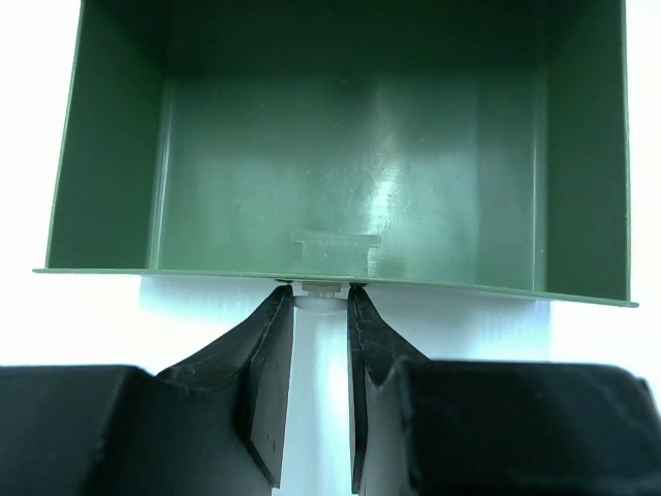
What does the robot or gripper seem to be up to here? Gripping a container's edge
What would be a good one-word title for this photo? Grasp
What's the z-distance of the green tray near column 114, row 134 from the camera? A rough figure will do. around 17 cm
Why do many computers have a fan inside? The fan moves air through the computer to keep its parts from overheating.
what is distance of the point at column 621, row 97 to the camera
A rough figure will do. around 14 cm
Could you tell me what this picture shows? Two dark gripper fingers meet at the near edge of an empty green open container on a bright white surface.
